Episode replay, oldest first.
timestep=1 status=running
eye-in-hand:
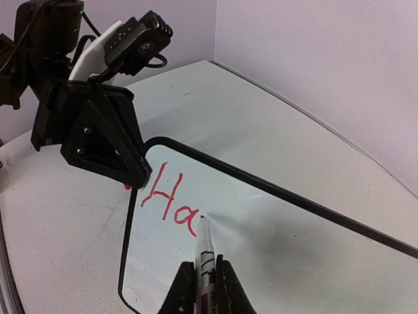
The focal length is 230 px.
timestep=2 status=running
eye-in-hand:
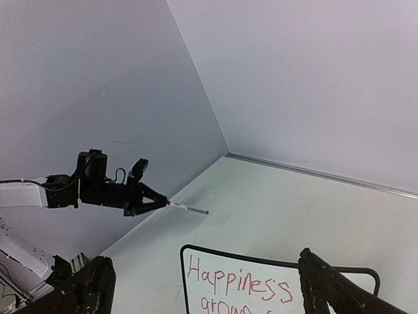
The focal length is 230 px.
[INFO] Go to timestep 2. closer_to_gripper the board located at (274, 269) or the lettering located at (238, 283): board
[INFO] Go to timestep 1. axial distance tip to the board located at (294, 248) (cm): 3
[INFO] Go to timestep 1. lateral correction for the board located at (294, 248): right
